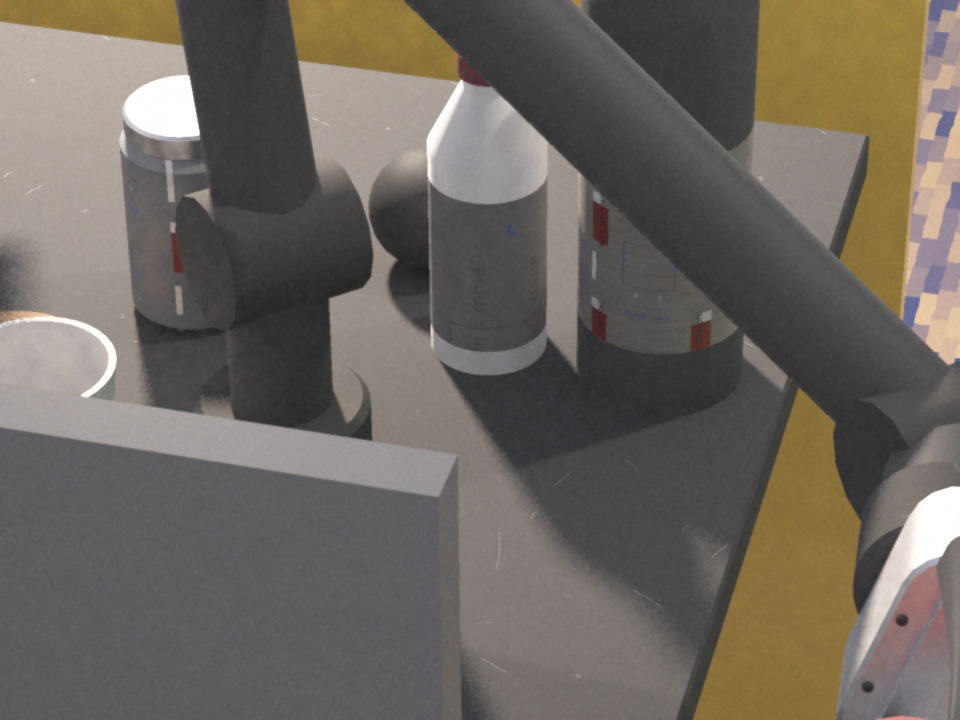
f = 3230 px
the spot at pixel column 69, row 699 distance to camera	1.0 m.
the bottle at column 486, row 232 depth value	1.7 m.
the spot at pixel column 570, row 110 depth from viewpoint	1.4 m.
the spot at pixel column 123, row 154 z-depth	1.7 m.
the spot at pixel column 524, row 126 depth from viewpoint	1.6 m.
